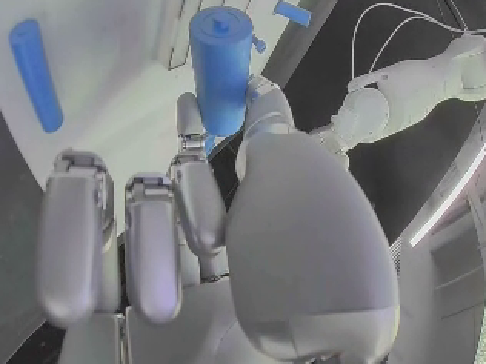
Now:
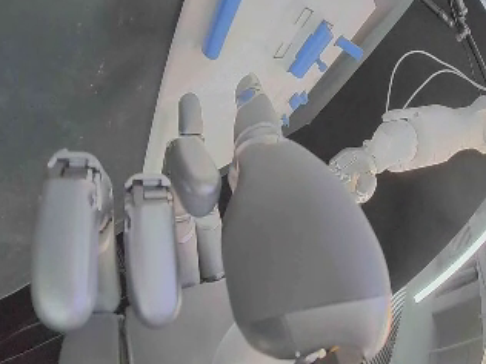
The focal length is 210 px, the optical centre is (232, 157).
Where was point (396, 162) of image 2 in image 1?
[367, 134]
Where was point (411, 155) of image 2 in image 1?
[384, 123]
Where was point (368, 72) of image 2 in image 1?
[328, 36]
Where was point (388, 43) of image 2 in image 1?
[346, 1]
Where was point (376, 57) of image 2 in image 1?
[335, 18]
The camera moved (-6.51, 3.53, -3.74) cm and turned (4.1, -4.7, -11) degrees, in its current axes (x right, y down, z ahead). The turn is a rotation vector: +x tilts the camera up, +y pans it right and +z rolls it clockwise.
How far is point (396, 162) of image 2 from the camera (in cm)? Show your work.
Same point in image 1: (367, 134)
Lens distortion: too large to triangulate
Estimated depth: about 36.6 cm
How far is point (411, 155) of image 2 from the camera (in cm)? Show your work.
Same point in image 1: (384, 123)
Lens distortion: too large to triangulate
Estimated depth: about 34.2 cm
